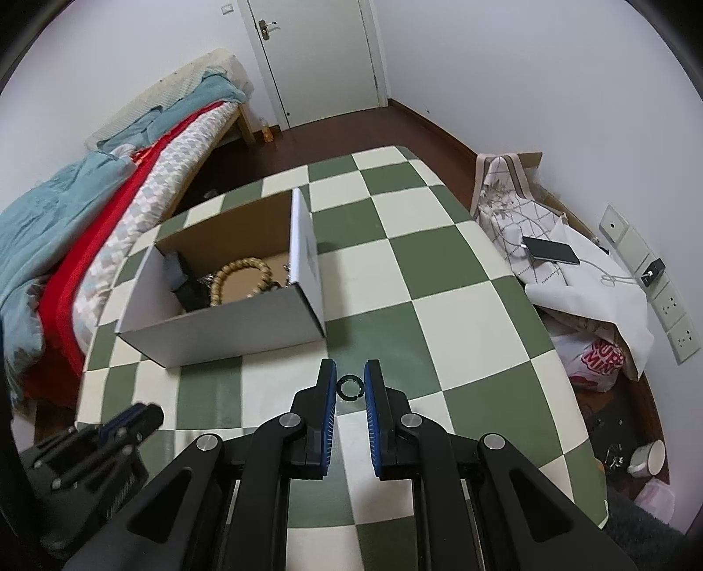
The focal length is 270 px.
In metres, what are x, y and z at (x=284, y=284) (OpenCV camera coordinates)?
(-0.062, -0.014, 0.253)

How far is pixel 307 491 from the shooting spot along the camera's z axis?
0.474ft

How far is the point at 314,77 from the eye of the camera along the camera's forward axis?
1.555 meters

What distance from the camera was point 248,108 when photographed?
1.632m

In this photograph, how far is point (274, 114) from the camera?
174.2cm

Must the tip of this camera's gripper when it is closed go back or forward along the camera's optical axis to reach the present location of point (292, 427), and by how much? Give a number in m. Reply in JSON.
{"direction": "back", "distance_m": 0.060}

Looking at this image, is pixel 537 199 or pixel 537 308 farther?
pixel 537 199

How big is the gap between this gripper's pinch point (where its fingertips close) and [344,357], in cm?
7.1

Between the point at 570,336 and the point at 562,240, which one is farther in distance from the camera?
the point at 562,240

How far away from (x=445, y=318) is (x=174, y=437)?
252 millimetres

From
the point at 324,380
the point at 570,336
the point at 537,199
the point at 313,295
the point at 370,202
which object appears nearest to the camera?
the point at 324,380

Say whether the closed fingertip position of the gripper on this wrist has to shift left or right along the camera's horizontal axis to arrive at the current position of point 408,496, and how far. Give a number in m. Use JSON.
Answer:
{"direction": "right", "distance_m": 0.035}

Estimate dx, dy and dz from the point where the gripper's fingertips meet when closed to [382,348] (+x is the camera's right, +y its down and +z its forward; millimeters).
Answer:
(23, 0, 69)

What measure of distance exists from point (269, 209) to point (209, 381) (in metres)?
0.165

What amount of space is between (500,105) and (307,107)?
162.3cm

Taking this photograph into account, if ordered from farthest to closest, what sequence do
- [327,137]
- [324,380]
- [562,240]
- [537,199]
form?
[327,137] > [537,199] > [562,240] > [324,380]

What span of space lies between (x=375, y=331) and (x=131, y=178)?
93.9cm

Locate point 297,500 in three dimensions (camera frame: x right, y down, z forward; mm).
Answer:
(-34, 134, 141)

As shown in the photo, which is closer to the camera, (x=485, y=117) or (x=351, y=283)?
(x=351, y=283)

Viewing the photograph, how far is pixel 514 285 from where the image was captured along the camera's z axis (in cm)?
20.6

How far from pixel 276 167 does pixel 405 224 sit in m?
1.431

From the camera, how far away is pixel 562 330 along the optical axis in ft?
1.542

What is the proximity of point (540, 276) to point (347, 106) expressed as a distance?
206.8 cm

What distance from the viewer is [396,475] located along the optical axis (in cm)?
6.1

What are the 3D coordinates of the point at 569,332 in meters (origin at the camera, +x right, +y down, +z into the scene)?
(0.486, 0.075, 0.450)

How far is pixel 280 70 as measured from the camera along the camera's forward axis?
4.753 ft

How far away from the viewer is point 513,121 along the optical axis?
0.666m
